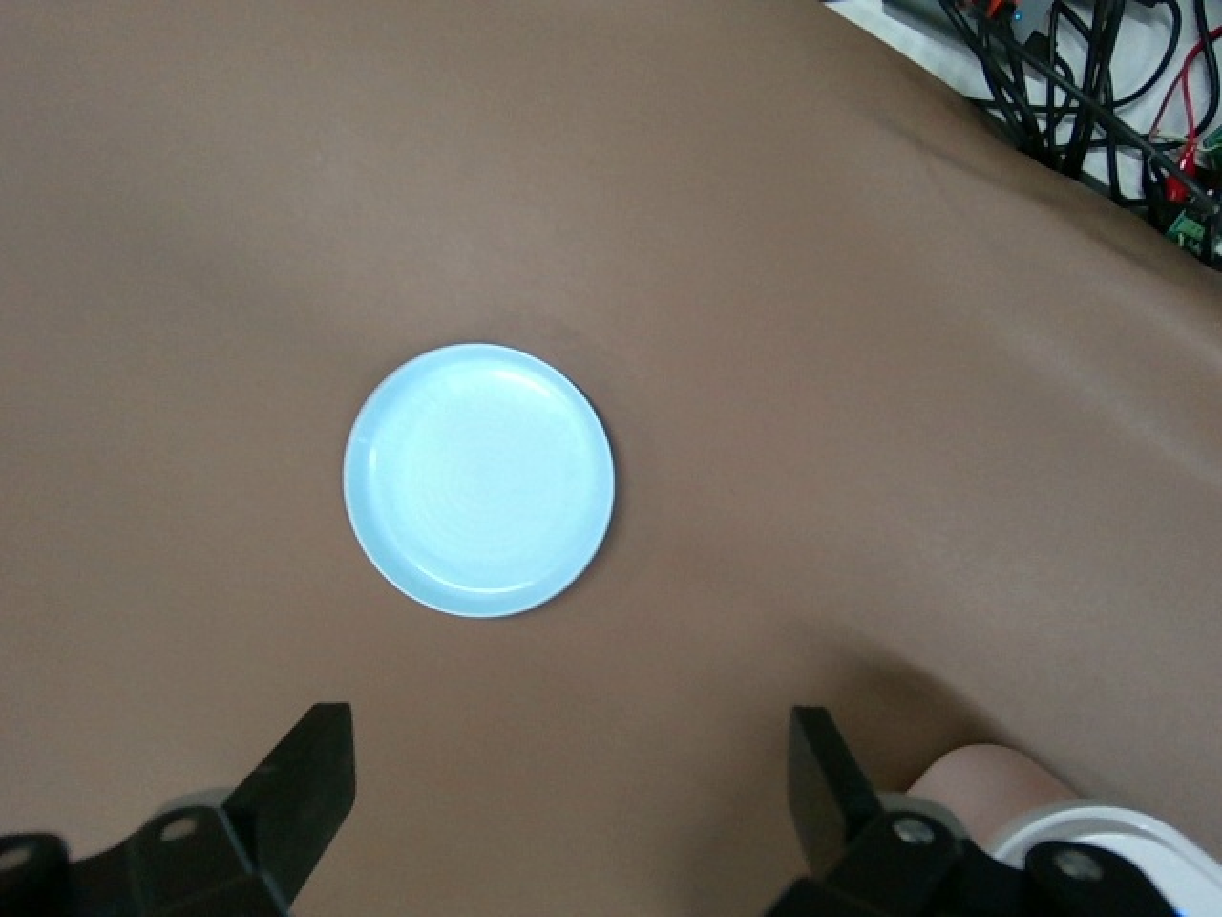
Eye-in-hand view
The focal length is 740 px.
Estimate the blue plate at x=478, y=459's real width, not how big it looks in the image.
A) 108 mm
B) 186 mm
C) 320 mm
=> B
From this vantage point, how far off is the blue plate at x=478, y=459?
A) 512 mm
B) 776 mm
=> A
